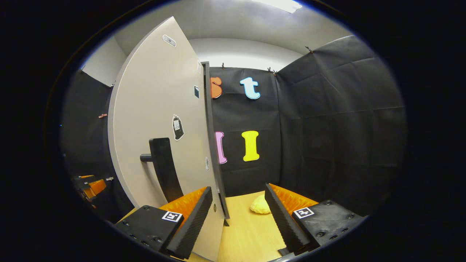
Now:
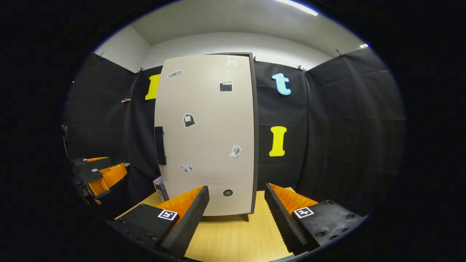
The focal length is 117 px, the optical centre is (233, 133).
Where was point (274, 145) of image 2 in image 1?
[247, 150]
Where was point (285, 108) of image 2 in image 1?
[255, 112]
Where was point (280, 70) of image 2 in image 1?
[248, 74]
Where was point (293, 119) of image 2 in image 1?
[265, 122]
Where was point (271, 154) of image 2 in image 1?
[245, 159]
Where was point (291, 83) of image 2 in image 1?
[260, 86]
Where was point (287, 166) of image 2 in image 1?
[265, 169]
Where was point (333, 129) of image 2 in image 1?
[306, 128]
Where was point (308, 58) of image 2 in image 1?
[279, 59]
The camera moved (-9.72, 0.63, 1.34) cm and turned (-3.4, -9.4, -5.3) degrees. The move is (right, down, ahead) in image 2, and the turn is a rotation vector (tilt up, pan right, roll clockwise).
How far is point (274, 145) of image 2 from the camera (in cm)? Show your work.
In image 1: (247, 150)
Lens distortion: small
Corrected for the turn = (247, 150) rotated by (3.4, 9.4, 5.3) degrees = (265, 146)
Disparity in x = 265 - 274 = -9 px, too small to triangulate
Depth ≈ 114.5 cm
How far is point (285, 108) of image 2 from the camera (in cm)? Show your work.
In image 1: (255, 112)
Lens distortion: too large to triangulate
Depth ≈ 113.5 cm
